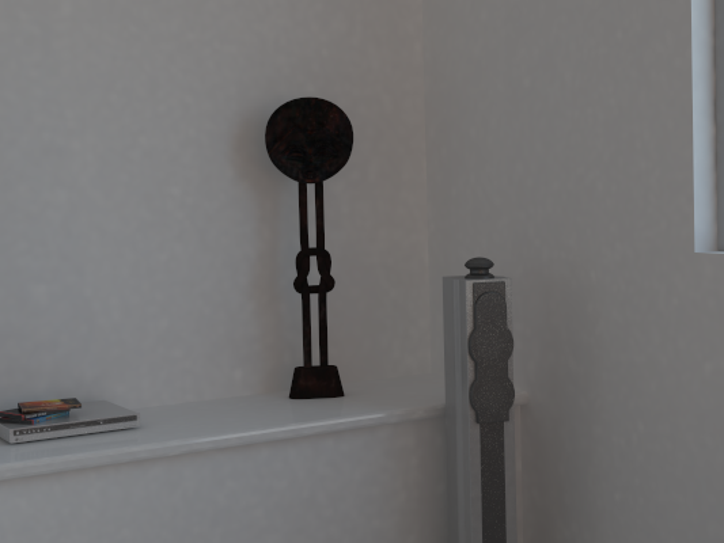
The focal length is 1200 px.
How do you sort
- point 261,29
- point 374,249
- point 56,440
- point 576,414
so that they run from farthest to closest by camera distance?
point 374,249 → point 261,29 → point 576,414 → point 56,440

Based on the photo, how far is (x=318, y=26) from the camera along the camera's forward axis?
15.6 feet

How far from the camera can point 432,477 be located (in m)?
4.39

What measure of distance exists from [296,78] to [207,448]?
1588 mm

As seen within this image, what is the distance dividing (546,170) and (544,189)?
72 millimetres

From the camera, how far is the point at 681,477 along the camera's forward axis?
3.89m

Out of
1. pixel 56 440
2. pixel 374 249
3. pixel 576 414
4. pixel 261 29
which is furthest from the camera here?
pixel 374 249

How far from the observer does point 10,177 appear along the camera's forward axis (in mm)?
4164

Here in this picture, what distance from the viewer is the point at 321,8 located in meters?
4.76

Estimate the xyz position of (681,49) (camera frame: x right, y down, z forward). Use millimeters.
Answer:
(1011, -704, 3783)

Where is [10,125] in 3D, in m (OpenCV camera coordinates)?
(-1.21, -0.50, 4.15)

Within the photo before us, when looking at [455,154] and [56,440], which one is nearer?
[56,440]

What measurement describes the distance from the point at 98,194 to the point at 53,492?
45.0 inches

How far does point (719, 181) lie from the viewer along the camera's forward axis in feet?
12.5

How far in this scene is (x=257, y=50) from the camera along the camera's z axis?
182 inches

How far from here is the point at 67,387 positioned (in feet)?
14.1

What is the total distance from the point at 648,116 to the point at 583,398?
1.04 meters

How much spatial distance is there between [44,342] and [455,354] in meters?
1.44

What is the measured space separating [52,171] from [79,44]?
0.46m

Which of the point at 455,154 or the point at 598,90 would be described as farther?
the point at 455,154

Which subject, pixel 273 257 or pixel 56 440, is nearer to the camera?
pixel 56 440

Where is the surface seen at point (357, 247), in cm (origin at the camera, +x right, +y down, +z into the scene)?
(-2, -10, 489)

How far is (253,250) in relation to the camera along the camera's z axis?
465cm
